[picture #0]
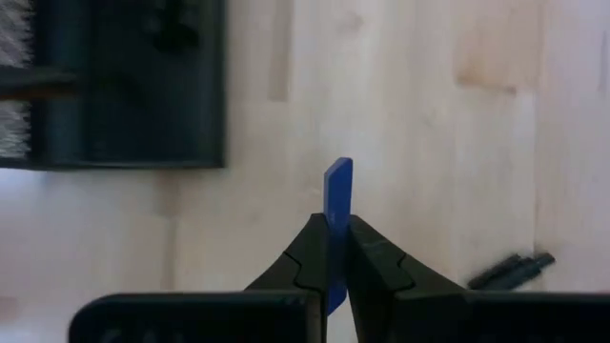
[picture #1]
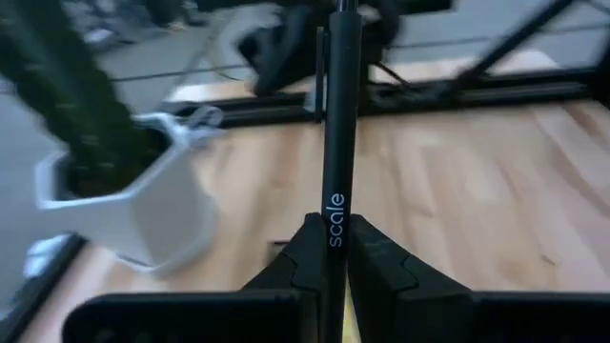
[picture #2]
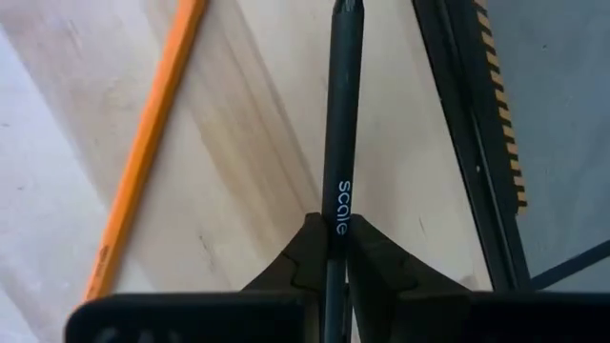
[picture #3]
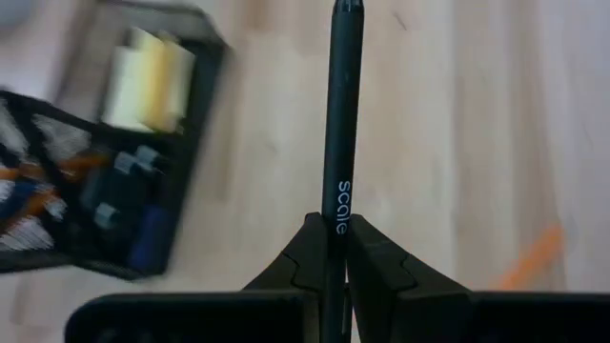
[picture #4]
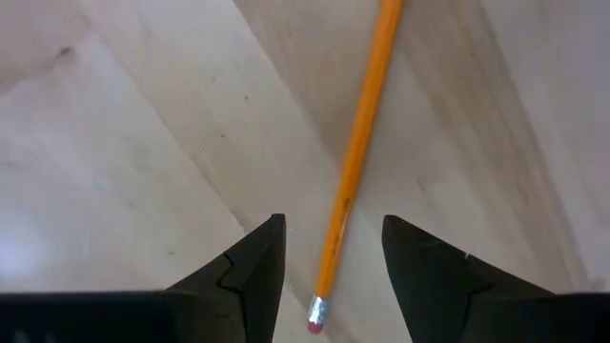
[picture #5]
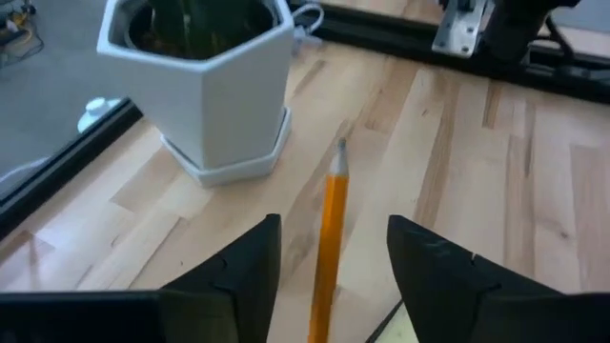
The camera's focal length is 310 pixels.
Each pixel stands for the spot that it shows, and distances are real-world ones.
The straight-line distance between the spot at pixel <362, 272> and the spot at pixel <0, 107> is 231.8 cm.
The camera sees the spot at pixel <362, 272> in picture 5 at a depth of 24.2 cm.
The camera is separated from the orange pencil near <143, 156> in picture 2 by 11.1 cm.
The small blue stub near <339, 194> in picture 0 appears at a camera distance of 9.7 cm.
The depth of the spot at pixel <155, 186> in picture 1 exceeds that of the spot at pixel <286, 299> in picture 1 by 24.1 cm.
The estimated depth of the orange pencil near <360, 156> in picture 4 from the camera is 12.1 cm.
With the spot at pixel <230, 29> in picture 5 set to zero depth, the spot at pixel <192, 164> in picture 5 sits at 5.9 cm.
